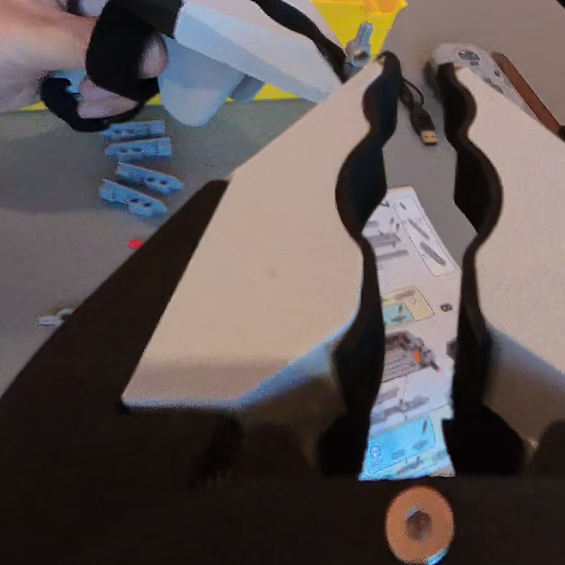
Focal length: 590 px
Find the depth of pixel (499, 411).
It's about 3.2 inches away.
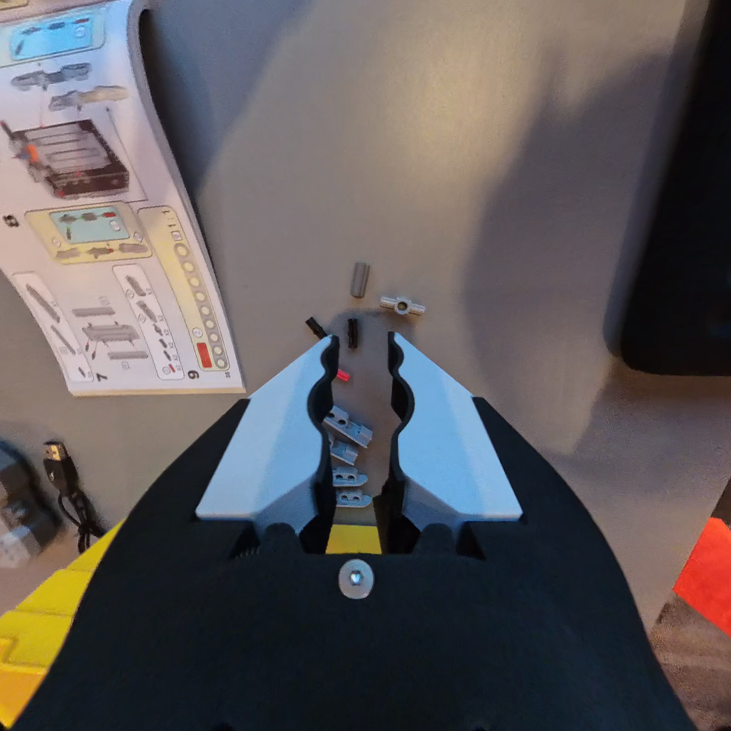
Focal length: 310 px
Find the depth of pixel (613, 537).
It's about 8.1 inches away.
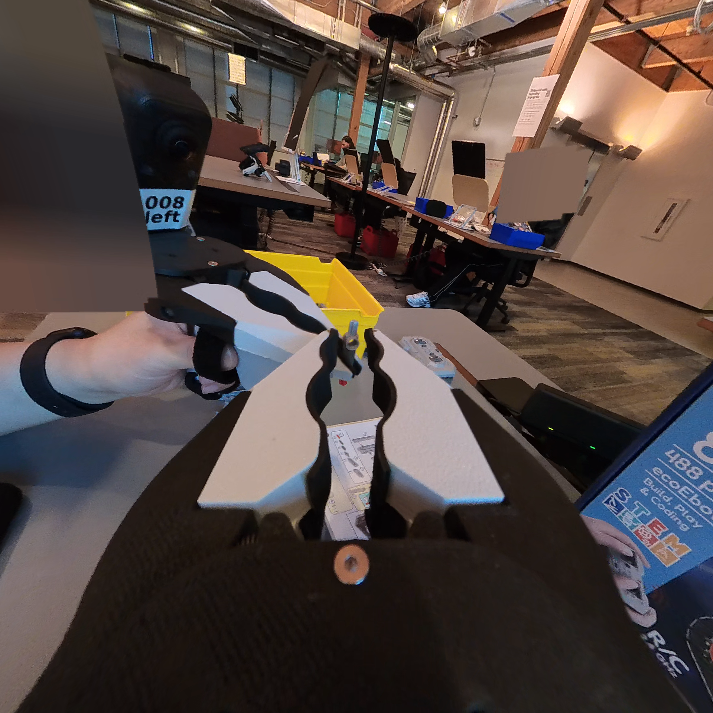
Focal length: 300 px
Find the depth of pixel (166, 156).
It's about 6.4 inches away.
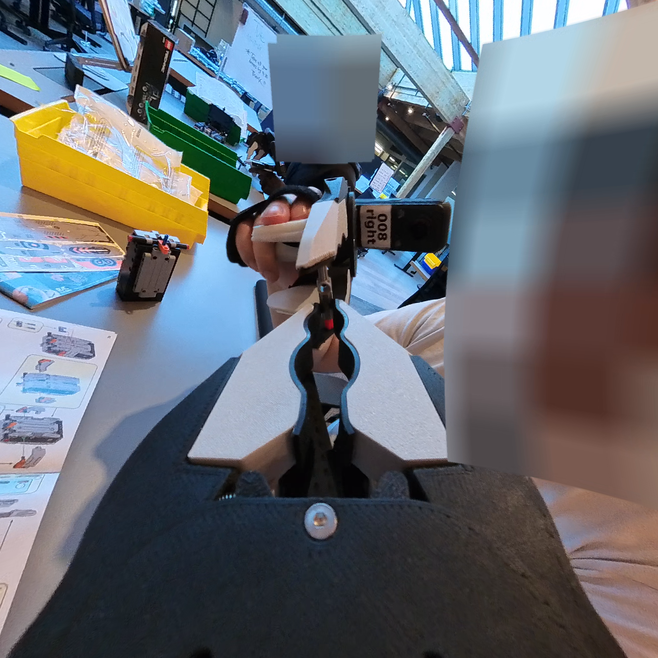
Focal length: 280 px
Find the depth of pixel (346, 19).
It's about 192.0 inches away.
